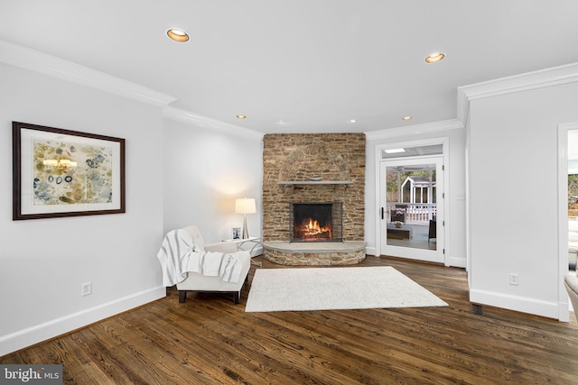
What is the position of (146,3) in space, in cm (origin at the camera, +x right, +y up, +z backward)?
(-94, 125, -171)

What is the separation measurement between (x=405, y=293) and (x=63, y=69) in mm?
4590

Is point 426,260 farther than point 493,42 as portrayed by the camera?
Yes

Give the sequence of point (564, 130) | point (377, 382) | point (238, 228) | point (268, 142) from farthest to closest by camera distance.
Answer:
point (268, 142) > point (238, 228) > point (564, 130) > point (377, 382)

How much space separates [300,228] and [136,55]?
4225 mm

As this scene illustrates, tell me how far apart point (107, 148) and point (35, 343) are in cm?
193

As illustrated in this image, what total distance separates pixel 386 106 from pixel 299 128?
69.4 inches

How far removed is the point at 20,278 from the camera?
2.28 m

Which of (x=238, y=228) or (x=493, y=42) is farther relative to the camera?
(x=238, y=228)

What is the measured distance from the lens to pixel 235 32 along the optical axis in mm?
2045

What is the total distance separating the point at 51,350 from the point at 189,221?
220cm

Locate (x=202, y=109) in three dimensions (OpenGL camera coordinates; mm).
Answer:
(-1305, 1257, -3943)

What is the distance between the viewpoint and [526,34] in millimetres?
2076

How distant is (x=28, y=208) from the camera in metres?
2.32

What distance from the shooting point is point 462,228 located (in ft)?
15.3

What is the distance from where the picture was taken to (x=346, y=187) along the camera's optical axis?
18.4ft

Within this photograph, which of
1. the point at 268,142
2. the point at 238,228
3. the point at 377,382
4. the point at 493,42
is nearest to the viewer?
the point at 377,382

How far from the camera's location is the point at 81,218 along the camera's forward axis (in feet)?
8.78

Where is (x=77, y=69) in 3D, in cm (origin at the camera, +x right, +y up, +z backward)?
(-209, 121, -257)

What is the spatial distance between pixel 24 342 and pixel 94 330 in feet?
1.61

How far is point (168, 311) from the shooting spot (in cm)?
301

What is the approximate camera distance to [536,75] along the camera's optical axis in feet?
9.00

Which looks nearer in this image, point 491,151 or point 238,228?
point 491,151
